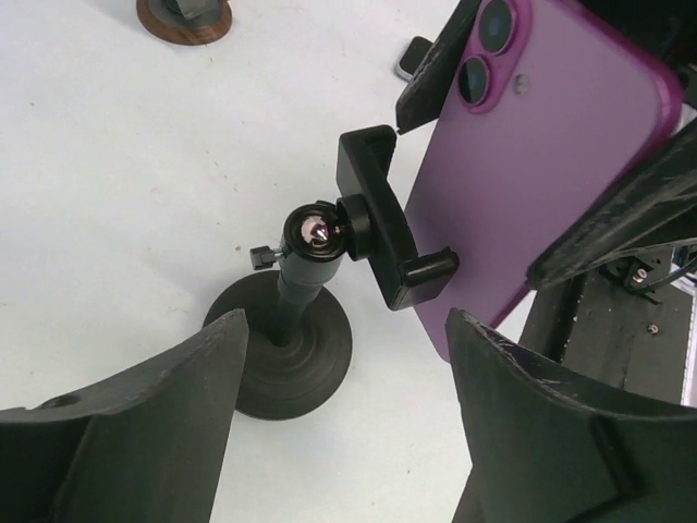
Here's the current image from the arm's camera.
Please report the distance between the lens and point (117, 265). I'd estimate 12.6 inches.
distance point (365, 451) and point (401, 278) approx 7.8 inches
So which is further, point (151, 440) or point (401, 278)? That would be point (401, 278).
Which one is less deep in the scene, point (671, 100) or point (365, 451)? Point (671, 100), I think.
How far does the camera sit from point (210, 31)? Somewhere near 17.1 inches.
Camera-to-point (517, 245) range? 5.5 inches or so.
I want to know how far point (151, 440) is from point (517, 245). That's roughly 4.6 inches.
